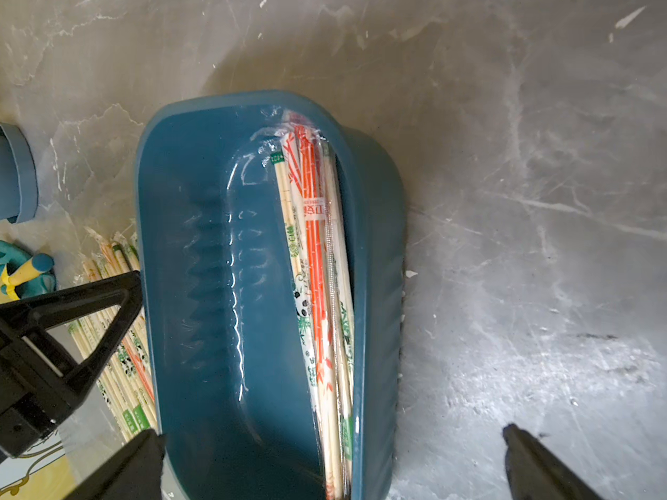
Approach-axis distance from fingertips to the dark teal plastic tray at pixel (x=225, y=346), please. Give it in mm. 148 mm
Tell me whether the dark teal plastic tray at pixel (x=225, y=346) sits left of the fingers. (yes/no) Yes
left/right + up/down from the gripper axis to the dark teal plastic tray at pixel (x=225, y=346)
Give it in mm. Left by 74 mm; down by 98 mm
